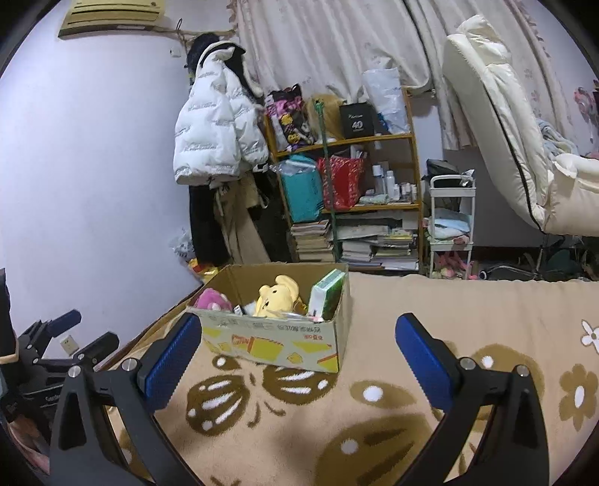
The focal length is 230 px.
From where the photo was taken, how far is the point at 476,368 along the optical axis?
0.06 meters

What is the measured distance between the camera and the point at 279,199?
131.4 cm

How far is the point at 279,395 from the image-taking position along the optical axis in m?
0.29

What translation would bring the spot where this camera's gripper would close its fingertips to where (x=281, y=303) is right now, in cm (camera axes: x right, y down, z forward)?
(-2.8, 4.9, 21.9)

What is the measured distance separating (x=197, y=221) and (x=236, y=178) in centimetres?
29.5

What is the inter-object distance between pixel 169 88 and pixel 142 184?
0.67 metres

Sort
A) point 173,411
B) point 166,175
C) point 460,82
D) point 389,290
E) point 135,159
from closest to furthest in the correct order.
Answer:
point 173,411 → point 389,290 → point 460,82 → point 135,159 → point 166,175

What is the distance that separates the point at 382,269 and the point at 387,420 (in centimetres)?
98.0

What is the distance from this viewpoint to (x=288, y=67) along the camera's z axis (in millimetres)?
1023

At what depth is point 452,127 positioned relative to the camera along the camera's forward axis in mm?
830

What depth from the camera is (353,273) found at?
1.848ft

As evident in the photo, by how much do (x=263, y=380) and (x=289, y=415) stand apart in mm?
79

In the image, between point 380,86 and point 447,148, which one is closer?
point 380,86

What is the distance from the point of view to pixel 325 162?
40.01 inches

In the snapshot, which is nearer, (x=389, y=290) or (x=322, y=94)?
(x=389, y=290)

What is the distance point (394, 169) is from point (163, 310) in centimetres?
154.0

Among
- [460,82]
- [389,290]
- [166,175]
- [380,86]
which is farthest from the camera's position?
[166,175]

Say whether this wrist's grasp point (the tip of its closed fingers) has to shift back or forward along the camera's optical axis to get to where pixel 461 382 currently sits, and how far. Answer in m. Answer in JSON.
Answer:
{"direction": "back", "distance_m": 0.074}

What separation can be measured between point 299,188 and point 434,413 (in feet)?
3.32

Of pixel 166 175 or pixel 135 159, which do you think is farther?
pixel 166 175

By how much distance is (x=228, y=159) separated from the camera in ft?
2.85

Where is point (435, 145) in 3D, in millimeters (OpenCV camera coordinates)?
(738, -556, 996)

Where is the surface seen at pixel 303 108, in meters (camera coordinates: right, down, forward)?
(0.021, -0.698, 1.002)

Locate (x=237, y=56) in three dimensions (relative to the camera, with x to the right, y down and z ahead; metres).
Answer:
(-0.348, -1.085, 0.931)

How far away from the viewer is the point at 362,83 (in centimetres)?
88.0

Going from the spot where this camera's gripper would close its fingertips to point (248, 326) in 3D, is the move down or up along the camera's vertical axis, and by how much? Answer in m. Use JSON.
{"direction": "down", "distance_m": 0.072}

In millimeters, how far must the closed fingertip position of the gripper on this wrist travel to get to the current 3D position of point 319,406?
222
